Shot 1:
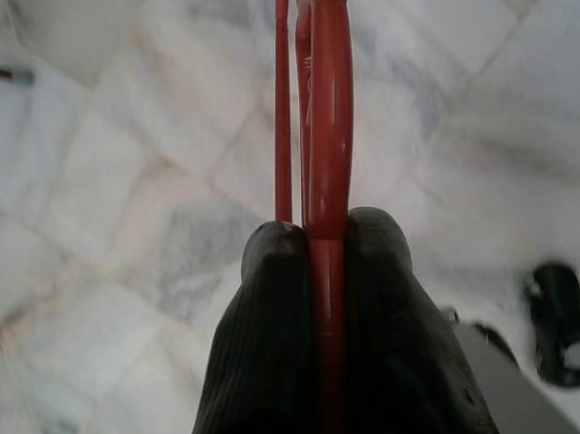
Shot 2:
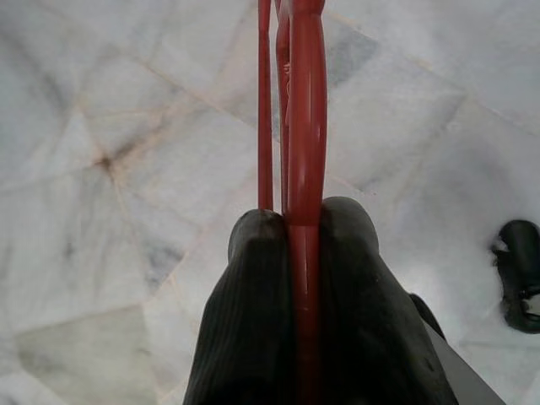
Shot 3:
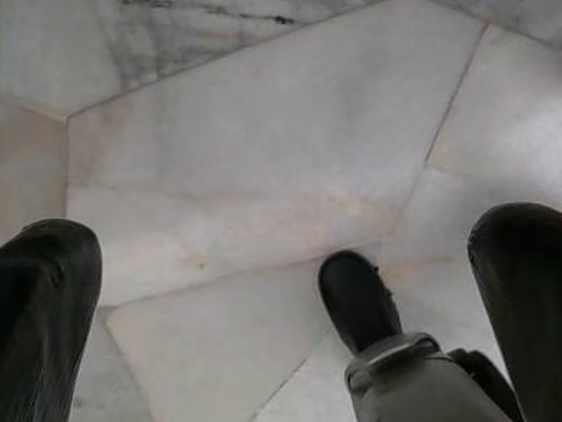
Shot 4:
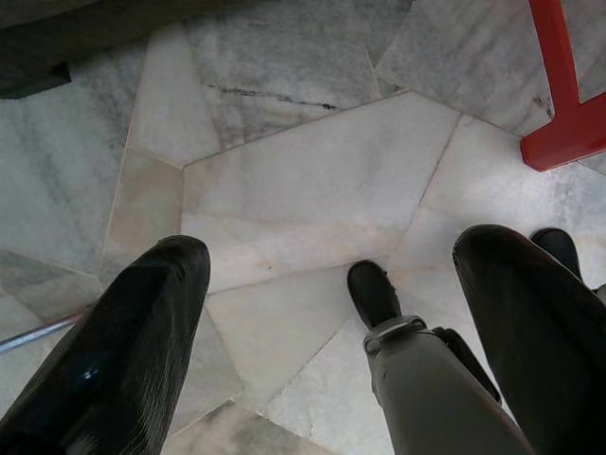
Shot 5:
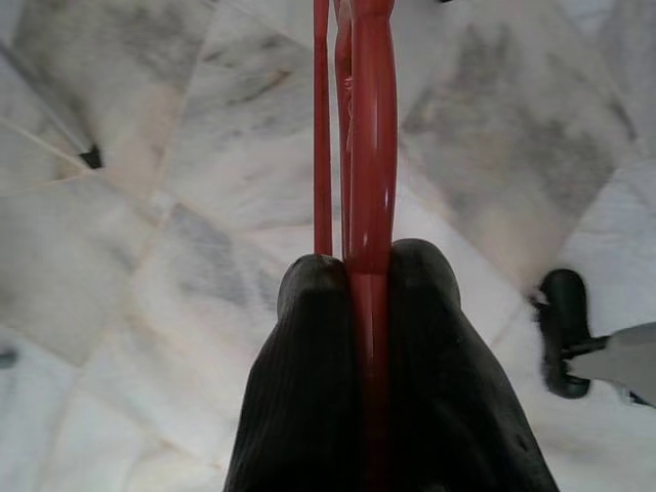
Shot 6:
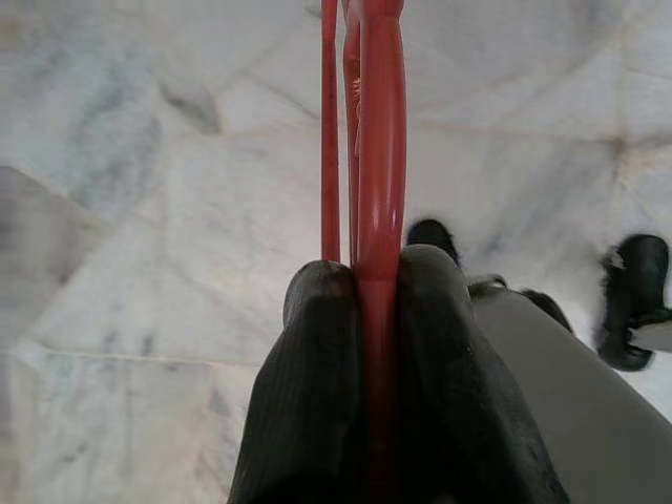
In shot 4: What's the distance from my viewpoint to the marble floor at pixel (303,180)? 65.3 centimeters from the camera.
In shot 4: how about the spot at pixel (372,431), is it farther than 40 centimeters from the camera Yep.
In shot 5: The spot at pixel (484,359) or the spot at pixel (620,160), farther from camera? The spot at pixel (620,160), by depth.
